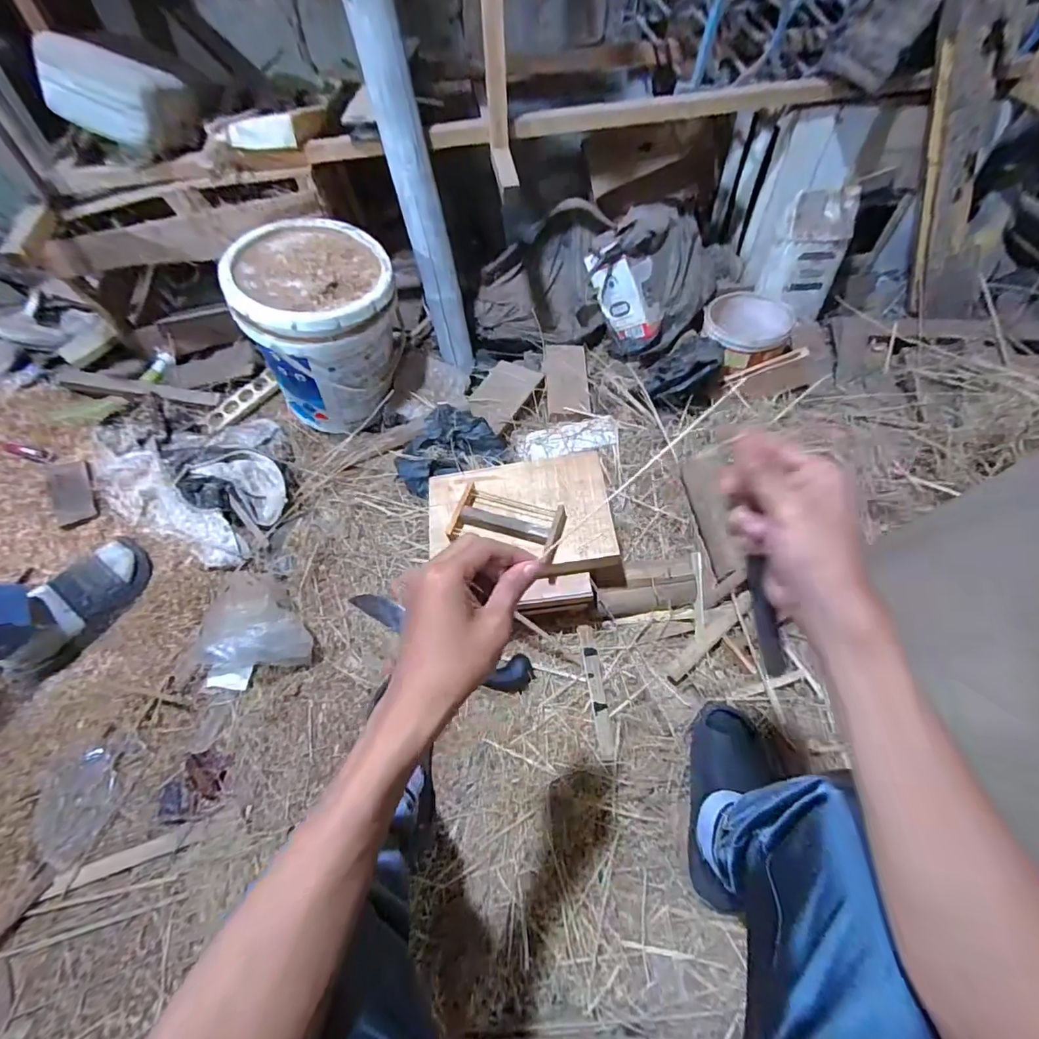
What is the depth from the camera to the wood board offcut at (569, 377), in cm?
119.6
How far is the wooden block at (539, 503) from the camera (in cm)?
78.1
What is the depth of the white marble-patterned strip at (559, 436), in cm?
109.2
